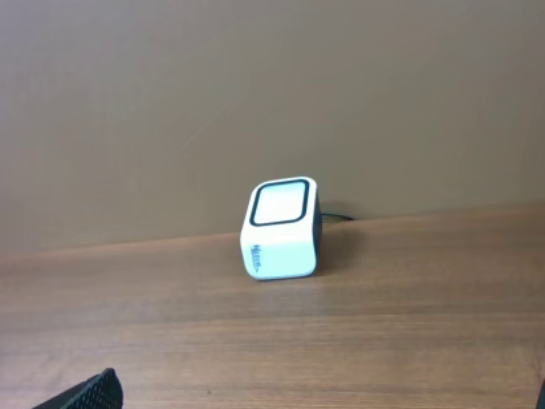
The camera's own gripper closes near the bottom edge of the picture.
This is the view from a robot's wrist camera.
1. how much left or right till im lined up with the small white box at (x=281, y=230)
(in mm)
Left: 58 mm
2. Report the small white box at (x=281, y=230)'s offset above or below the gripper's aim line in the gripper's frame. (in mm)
Down: 130 mm
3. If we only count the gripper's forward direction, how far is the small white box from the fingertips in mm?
388 mm
